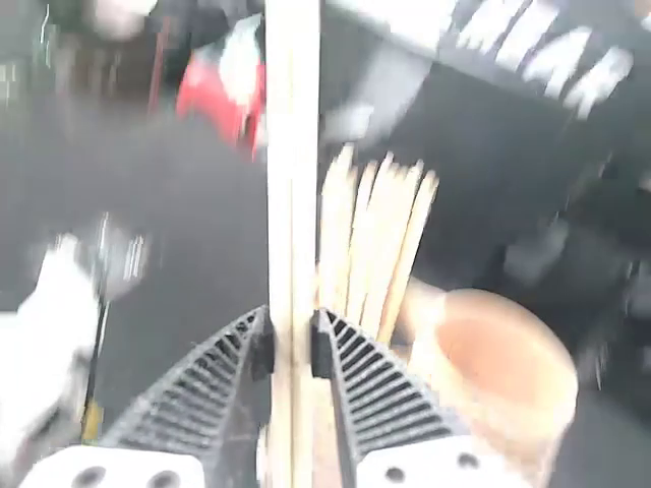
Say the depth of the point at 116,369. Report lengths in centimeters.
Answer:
Approximately 35.5 cm.
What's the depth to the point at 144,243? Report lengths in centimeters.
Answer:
It's about 47.9 cm away.
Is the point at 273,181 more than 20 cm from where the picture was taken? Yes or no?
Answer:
no
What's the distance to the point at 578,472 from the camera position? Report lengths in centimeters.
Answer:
38.0 cm.
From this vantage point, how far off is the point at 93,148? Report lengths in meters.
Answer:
Roughly 0.596 m from the viewpoint.
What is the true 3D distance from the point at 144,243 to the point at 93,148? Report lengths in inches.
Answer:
Around 7.9 in, point to point.
